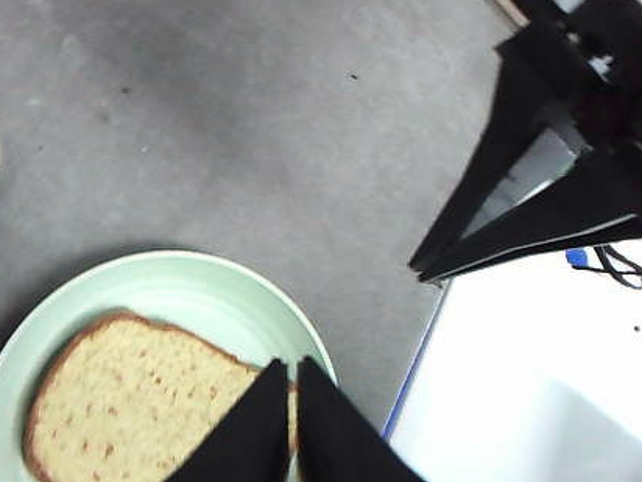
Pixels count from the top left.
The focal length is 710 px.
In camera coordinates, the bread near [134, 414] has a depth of 394 millimeters.
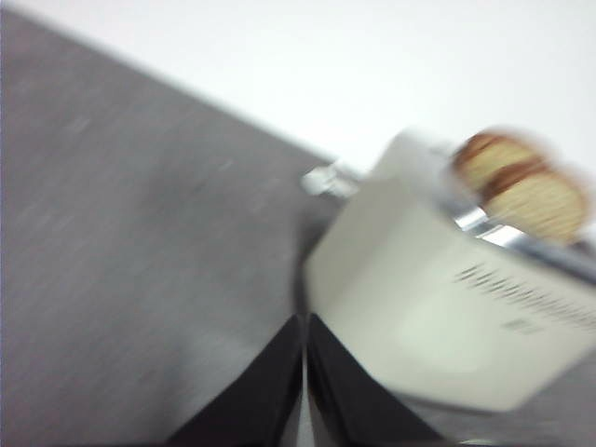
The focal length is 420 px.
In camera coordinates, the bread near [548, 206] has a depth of 330 millimeters.
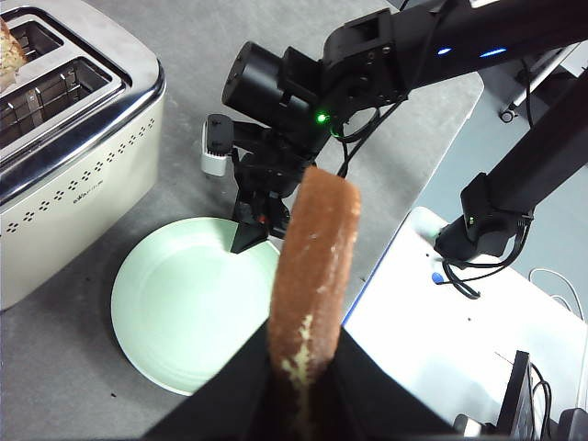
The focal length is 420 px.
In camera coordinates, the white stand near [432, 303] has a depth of 583 millimeters.
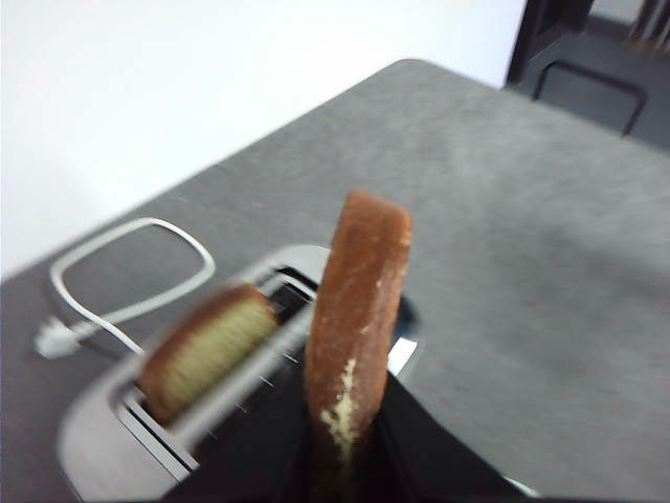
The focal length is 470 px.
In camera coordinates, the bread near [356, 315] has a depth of 80 millimeters.
